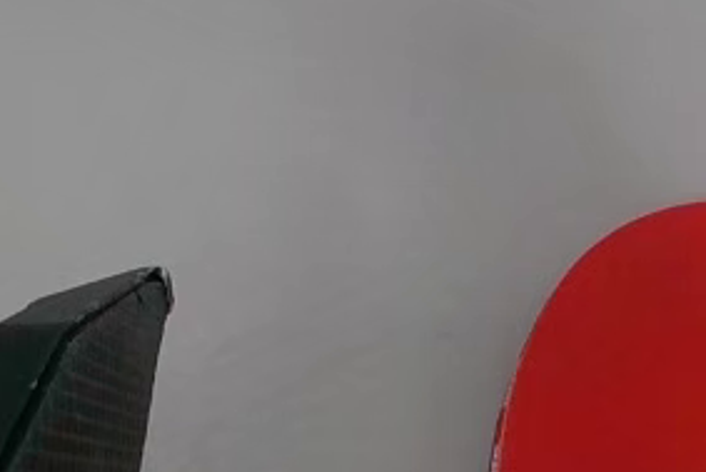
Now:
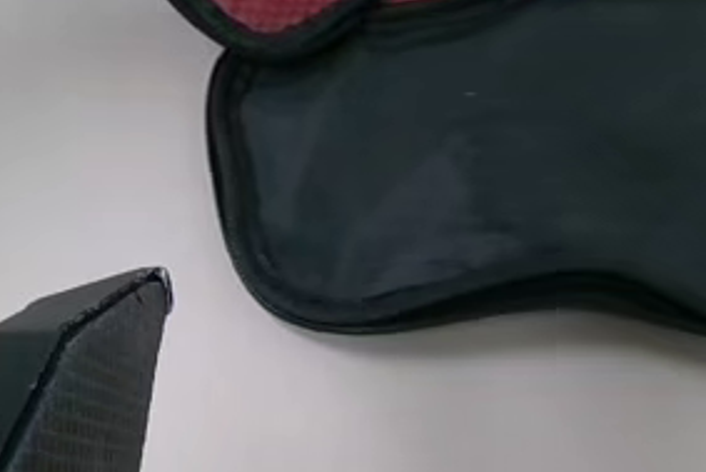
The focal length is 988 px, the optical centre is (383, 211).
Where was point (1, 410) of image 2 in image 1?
on the gripper
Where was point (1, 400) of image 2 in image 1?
on the gripper
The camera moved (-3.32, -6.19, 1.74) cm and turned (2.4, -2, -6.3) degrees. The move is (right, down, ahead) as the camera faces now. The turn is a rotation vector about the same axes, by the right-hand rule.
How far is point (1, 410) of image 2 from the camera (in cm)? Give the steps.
In image 1: it moves with the camera, so can't triangulate
Depth by eye ≈ 7.0 cm
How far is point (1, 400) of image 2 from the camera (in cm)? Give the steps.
In image 1: it moves with the camera, so can't triangulate
Depth by eye ≈ 7.1 cm
